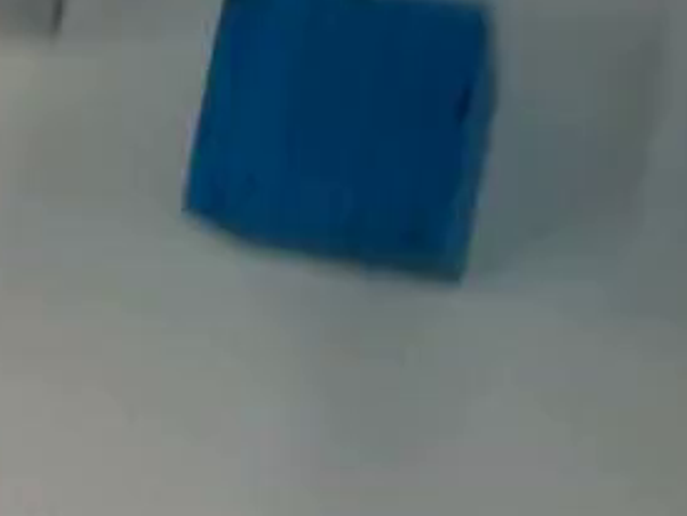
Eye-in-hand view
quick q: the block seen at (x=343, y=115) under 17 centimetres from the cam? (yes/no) No.
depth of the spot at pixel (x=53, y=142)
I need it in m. Roughly 0.342 metres.
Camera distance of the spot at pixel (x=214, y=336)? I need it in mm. Roughly 328 millimetres.
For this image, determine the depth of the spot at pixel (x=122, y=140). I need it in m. Roughly 0.340 metres.
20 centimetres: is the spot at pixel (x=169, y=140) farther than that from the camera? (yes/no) Yes.
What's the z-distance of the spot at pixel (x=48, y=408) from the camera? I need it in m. Roughly 0.331 metres.
